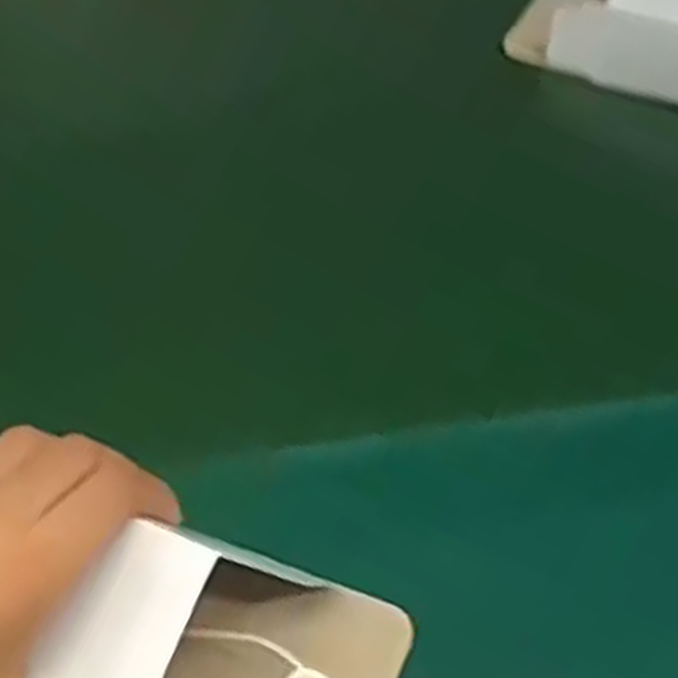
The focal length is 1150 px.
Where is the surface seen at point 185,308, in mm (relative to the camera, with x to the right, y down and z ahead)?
(-83, -16, 624)

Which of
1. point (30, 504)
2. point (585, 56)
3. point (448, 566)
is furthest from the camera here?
point (585, 56)

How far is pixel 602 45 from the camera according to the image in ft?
2.112

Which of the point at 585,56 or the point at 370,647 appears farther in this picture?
the point at 585,56

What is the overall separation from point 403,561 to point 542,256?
177mm

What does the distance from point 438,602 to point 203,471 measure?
142 mm

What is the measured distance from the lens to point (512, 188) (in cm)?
63.4

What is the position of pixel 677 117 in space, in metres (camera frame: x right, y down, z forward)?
(0.180, -0.116, 0.647)

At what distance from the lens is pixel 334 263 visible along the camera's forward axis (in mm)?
634

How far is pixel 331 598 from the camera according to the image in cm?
37.2

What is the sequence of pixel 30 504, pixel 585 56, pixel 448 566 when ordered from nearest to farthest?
pixel 30 504 → pixel 448 566 → pixel 585 56

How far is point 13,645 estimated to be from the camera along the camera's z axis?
331 millimetres

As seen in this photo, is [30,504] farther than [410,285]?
No

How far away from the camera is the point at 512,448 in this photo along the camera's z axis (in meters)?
0.589

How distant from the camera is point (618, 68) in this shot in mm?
645

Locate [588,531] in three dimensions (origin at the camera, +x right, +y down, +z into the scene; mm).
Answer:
(122, 95, 563)

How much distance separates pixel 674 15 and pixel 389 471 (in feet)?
0.903

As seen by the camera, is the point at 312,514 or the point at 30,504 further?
the point at 312,514

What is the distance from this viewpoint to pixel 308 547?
23.78 inches

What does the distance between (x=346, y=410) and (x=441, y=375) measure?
0.178 ft

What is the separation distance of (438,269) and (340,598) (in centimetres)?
29.5

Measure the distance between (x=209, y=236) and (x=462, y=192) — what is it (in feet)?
0.453

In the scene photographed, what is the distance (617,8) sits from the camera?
2.082 ft
